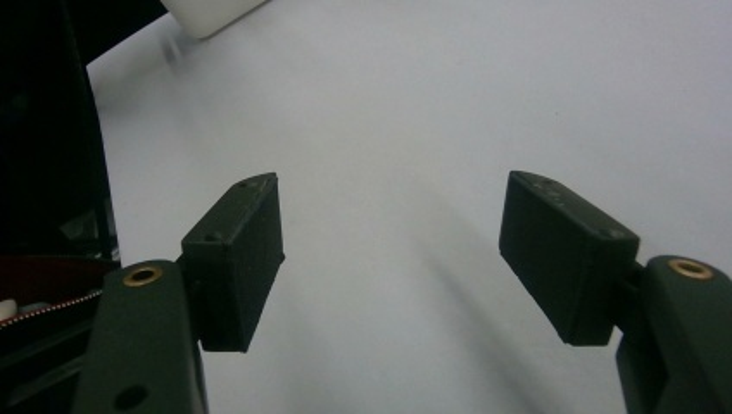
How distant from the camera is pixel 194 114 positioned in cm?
31.4

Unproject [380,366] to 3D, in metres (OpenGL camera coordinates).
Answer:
(0.006, -0.062, -0.146)

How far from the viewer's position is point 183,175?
268 millimetres

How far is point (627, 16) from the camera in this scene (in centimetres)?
20.8

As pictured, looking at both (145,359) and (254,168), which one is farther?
(254,168)

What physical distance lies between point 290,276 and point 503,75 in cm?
16.3

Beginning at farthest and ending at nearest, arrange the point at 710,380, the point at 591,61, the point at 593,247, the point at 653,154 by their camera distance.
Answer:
the point at 591,61 → the point at 653,154 → the point at 593,247 → the point at 710,380

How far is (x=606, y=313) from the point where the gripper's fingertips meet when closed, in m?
0.056

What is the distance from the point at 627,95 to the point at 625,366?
0.156 metres

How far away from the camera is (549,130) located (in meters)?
0.182

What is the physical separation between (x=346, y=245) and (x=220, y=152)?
139 mm

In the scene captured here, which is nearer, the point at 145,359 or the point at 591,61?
the point at 145,359

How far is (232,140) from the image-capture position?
0.892 ft

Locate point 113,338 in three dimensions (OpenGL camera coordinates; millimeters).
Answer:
(-40, -21, -59)

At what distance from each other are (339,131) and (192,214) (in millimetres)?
107

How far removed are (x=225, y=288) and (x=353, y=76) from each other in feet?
0.723

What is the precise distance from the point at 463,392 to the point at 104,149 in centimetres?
36.0

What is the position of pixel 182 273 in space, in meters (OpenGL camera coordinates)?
(-0.037, -0.013, -0.075)

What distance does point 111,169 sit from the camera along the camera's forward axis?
0.310m

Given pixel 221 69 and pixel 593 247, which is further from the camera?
pixel 221 69

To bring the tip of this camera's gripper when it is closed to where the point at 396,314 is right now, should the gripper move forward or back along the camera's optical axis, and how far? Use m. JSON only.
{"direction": "forward", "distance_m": 0.043}

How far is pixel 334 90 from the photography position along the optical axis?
0.265 metres

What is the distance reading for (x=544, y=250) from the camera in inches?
3.39

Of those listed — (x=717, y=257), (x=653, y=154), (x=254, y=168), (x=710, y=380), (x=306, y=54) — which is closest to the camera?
(x=710, y=380)

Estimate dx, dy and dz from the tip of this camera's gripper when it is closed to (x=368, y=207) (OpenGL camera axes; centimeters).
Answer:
(-0.7, 0.8, -8.1)

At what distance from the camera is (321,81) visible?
27.6 cm

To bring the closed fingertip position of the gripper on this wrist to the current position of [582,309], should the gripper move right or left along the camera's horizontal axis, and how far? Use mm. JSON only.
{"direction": "right", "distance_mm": 35}
